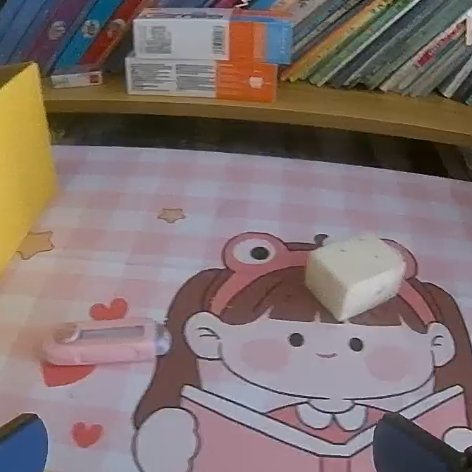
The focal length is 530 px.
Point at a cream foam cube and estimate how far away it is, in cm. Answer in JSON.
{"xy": [351, 277], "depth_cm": 30.7}
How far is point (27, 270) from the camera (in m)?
0.36
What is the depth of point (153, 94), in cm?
47.9
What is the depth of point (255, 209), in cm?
40.7
